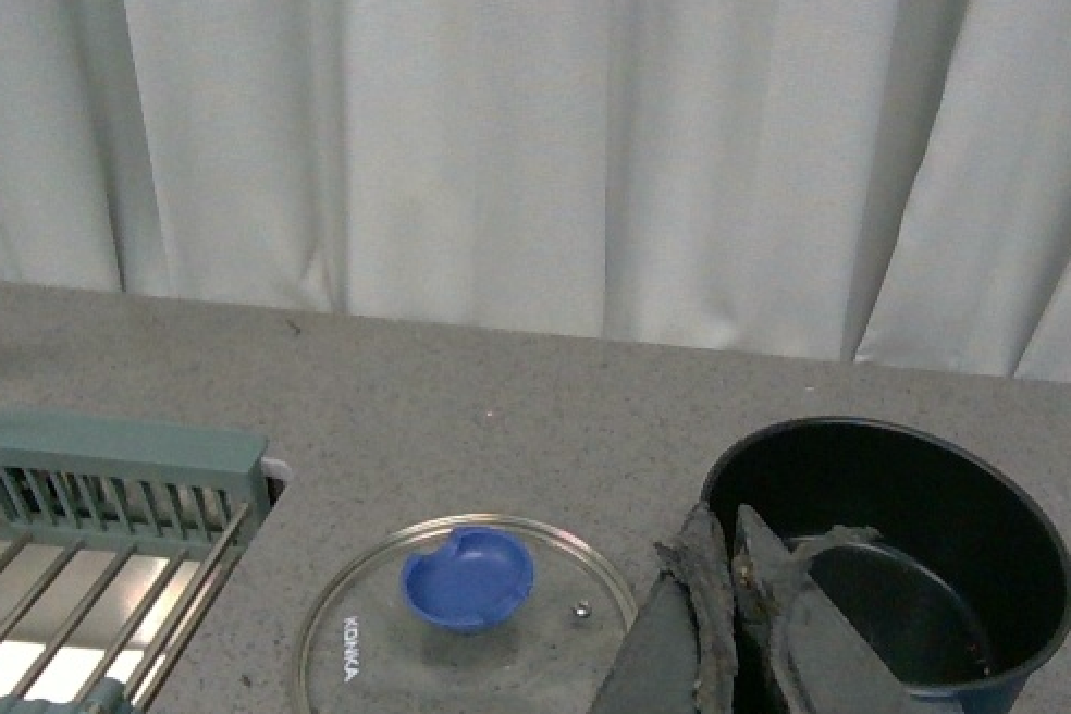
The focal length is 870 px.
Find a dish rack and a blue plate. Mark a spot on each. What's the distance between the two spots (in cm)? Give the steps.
Dish rack: at (92, 536), depth ≈ 56.6 cm
Blue plate: at (464, 586), depth ≈ 40.9 cm
Gap in the image plane ≈ 27.5 cm
Depth gap = 56.6 − 40.9 = 15.7 cm
Total distance = √(gap in the image plane² + depth gap²) = √(27.5² + 15.7²) = 31.7 cm
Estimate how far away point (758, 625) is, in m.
0.079
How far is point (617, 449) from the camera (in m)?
0.579
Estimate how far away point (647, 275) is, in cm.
66.9
